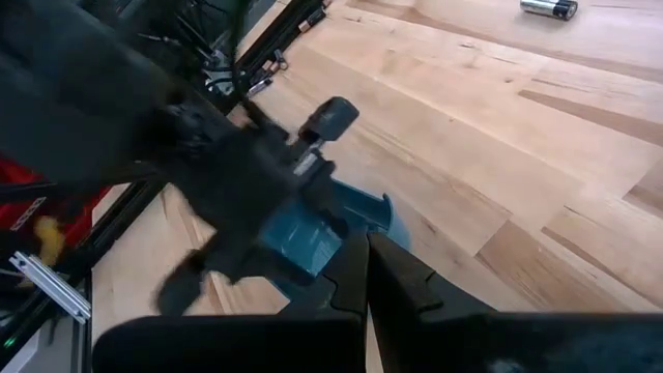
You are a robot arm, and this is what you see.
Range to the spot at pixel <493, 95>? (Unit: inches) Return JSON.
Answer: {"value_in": 12.1}
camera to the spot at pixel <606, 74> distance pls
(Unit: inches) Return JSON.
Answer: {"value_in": 10.2}
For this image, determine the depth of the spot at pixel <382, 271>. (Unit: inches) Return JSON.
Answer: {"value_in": 3.1}
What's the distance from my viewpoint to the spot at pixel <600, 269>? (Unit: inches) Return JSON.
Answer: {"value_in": 8.1}
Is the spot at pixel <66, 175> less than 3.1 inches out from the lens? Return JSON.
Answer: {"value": false}
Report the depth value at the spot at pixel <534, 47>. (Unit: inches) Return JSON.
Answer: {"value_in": 12.0}
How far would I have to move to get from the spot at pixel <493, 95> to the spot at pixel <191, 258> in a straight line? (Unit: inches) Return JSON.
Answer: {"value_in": 11.2}
